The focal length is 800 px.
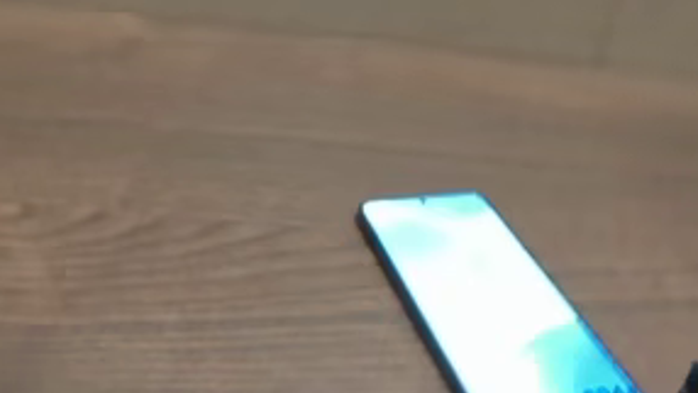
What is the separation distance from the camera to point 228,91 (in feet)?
1.681

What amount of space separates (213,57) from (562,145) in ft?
0.801

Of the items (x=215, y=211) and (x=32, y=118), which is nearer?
(x=215, y=211)

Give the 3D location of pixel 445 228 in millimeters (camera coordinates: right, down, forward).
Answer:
(48, 16, 411)

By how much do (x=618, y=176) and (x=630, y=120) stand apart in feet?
0.288

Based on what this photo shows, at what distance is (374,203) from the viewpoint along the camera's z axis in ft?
1.385

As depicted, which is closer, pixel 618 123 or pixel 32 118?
pixel 32 118

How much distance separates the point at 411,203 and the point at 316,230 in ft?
0.181

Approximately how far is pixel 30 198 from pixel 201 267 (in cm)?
9.7

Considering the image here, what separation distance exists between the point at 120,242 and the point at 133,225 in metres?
0.014

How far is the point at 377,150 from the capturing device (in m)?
0.483

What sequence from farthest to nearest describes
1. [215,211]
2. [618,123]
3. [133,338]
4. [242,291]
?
[618,123]
[215,211]
[242,291]
[133,338]

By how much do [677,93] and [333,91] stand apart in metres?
0.279

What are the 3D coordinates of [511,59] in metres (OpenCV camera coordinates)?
(0.127, -0.109, 0.629)

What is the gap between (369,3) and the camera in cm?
60.1

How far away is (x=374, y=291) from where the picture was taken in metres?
0.376

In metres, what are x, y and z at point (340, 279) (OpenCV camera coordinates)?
(-0.005, 0.039, 0.378)

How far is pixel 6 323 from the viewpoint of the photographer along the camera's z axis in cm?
31.9

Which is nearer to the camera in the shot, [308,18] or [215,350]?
[215,350]

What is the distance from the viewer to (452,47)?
2.057 feet

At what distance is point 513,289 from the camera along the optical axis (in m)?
0.378

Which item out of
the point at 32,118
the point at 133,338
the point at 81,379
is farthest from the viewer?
the point at 32,118

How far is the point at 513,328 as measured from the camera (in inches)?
14.10
